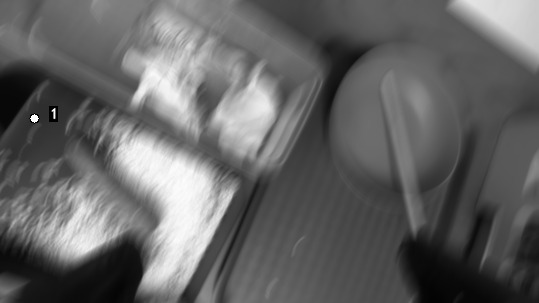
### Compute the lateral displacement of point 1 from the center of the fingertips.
left by 10.1 inches

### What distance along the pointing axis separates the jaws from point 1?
8.2 inches

